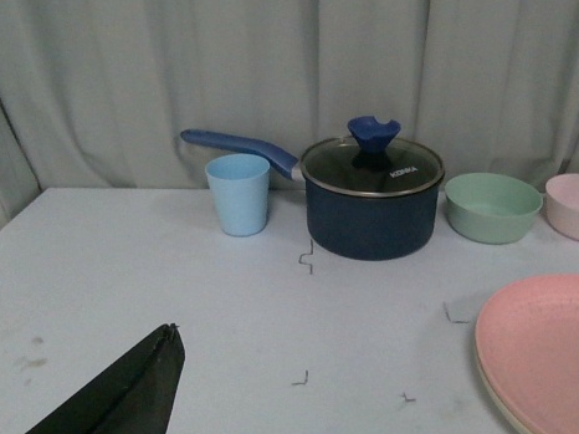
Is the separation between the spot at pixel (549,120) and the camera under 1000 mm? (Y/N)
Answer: Y
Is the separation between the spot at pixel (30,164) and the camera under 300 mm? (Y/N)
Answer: N
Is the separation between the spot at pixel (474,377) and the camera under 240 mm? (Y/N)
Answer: N
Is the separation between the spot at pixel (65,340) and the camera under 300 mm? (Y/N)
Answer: N
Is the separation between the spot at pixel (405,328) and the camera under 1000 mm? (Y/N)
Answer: Y
